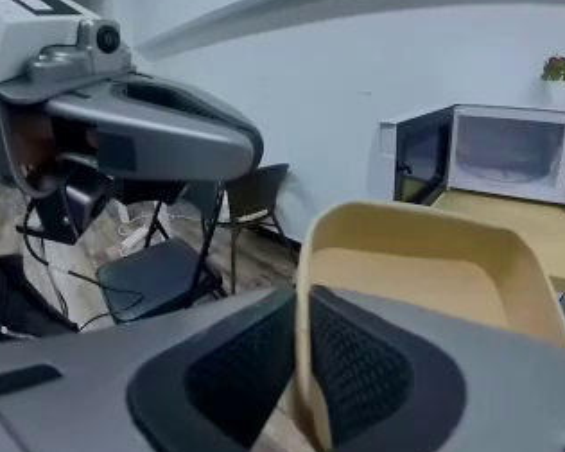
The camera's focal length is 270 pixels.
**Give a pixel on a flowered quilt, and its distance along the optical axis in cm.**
Flowered quilt not found

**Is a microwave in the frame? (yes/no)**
Yes

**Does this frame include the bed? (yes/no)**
No

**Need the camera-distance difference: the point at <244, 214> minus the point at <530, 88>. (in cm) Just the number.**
77.4

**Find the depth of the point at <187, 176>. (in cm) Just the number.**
12.4

